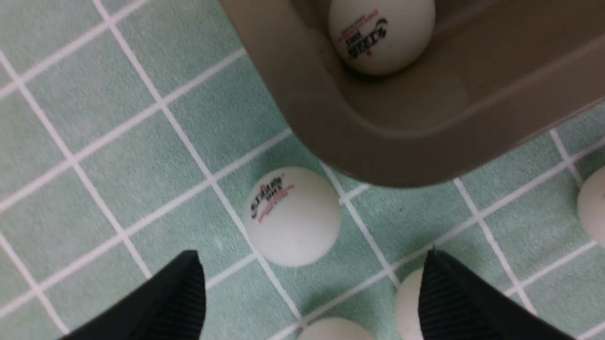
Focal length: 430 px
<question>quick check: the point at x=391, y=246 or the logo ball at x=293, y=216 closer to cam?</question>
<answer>The logo ball at x=293, y=216</answer>
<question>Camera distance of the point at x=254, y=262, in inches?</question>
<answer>Around 7.8 inches</answer>
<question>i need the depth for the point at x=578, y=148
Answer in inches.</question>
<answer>Around 7.7 inches</answer>
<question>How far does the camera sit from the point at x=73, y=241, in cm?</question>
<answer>Around 19.6 centimeters</answer>
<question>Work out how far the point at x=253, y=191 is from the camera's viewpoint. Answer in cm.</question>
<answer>Around 17.1 centimeters</answer>
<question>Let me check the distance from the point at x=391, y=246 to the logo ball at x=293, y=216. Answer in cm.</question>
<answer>Around 6.3 centimeters</answer>
